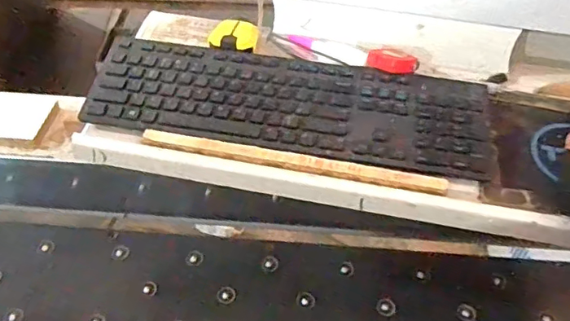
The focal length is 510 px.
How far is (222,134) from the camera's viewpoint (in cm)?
54.0

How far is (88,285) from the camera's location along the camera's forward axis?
2.080ft

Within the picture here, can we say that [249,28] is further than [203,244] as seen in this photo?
No

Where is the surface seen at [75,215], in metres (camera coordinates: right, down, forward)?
(-0.301, 0.079, 0.725)

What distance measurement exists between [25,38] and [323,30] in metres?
1.651

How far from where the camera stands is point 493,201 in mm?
511

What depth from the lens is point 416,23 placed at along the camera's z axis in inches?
24.01

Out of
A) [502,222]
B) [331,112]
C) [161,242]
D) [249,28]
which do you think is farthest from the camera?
[161,242]

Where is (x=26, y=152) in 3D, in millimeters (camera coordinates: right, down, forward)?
(-320, -10, 626)

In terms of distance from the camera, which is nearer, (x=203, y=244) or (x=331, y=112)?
(x=331, y=112)

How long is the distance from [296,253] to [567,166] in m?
0.337

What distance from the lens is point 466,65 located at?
2.031 feet

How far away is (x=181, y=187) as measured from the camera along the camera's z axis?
74.2 centimetres

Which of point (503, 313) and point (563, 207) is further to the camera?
point (503, 313)

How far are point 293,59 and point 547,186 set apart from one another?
0.305 metres

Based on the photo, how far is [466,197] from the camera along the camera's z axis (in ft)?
1.685

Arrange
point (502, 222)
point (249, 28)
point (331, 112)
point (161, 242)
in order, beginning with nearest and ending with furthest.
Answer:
point (502, 222)
point (331, 112)
point (249, 28)
point (161, 242)

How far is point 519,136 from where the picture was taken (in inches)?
21.79

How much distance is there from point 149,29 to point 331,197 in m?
0.324

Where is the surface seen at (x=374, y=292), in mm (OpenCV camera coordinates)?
(112, 166, 635)

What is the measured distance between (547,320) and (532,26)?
35.6cm

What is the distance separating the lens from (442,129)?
543 mm

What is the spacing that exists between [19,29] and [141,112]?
1608 millimetres
